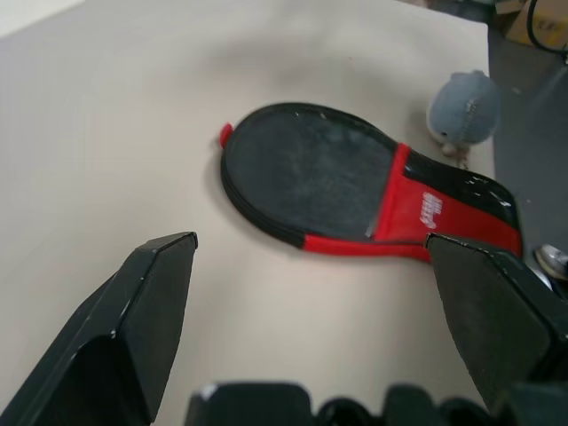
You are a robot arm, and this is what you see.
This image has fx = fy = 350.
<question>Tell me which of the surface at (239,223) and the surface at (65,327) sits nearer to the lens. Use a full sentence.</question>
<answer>Between the surface at (239,223) and the surface at (65,327), the one that comes first in depth is the surface at (65,327).</answer>
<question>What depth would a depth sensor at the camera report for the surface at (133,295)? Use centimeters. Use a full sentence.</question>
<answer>Seen from the camera, the surface at (133,295) lies at a depth of 6.4 cm.</answer>
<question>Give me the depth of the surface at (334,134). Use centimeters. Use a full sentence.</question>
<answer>In camera coordinates, the surface at (334,134) has a depth of 34.9 cm.</answer>
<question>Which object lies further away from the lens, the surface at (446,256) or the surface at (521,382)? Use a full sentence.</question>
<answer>Comparing the surface at (446,256) with the surface at (521,382), the object at greater depth is the surface at (446,256).</answer>
